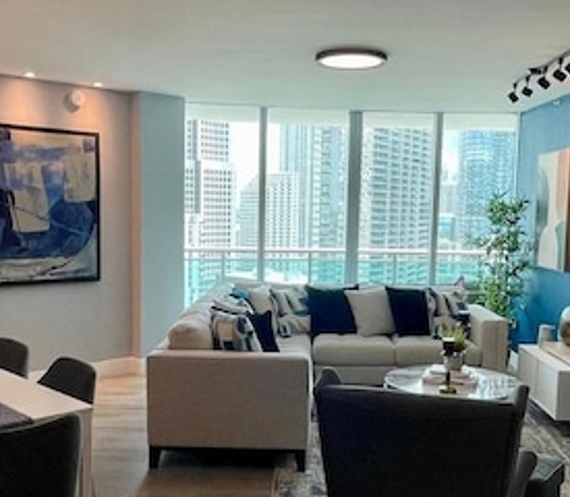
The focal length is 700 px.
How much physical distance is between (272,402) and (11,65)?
308 centimetres

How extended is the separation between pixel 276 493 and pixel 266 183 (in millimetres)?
4035

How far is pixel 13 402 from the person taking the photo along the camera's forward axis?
291 centimetres

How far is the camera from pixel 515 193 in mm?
7147

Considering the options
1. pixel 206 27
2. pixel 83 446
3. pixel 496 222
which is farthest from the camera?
pixel 496 222

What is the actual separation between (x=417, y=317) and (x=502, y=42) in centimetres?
262

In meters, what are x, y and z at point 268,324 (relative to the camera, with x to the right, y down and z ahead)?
(-0.13, 0.60, 5.47)

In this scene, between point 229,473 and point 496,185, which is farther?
point 496,185

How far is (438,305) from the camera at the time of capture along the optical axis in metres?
6.10

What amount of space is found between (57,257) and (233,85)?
201 cm

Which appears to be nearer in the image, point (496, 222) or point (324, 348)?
point (324, 348)

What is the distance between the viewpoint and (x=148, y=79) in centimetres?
556

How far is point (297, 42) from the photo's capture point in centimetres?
414

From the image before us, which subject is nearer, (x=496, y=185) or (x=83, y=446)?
(x=83, y=446)

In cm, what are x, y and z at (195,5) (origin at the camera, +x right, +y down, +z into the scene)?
(-42, -116, 343)

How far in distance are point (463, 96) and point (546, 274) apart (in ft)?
5.60

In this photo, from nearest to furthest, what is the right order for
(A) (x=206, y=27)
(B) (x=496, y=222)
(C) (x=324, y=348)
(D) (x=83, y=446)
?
1. (D) (x=83, y=446)
2. (A) (x=206, y=27)
3. (C) (x=324, y=348)
4. (B) (x=496, y=222)

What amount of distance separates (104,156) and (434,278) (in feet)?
11.8

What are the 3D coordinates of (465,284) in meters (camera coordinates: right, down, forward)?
(1.70, 0.35, 6.55)

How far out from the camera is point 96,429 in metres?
4.84

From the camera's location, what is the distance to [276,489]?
12.6 ft

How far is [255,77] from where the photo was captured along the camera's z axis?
5.33 metres

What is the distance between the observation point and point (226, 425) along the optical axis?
4.08 metres
